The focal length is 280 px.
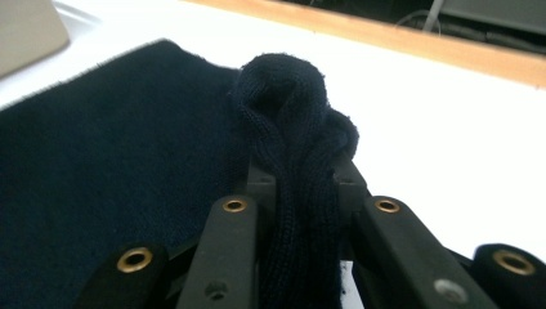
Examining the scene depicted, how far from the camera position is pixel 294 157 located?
0.306 ft

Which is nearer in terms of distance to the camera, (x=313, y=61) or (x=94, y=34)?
(x=313, y=61)

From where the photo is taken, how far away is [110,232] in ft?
0.517

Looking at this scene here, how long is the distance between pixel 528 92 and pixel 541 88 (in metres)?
0.016

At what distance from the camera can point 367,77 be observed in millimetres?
252

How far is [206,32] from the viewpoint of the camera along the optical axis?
316 millimetres

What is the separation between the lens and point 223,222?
0.218ft

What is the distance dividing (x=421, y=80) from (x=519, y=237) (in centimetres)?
14.7

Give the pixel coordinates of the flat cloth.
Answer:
[97, 169]

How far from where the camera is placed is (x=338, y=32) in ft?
1.107

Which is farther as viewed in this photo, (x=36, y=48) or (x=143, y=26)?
(x=143, y=26)

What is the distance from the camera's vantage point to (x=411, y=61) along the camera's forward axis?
27.0cm

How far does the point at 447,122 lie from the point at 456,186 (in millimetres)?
60

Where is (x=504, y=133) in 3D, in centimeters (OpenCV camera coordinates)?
(17.1, -1.5, 20.4)

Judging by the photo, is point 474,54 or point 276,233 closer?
point 276,233

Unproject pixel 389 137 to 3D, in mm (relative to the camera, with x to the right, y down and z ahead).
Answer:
(85, -12, 203)

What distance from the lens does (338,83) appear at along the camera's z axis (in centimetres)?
24.8

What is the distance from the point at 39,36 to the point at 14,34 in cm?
1.8
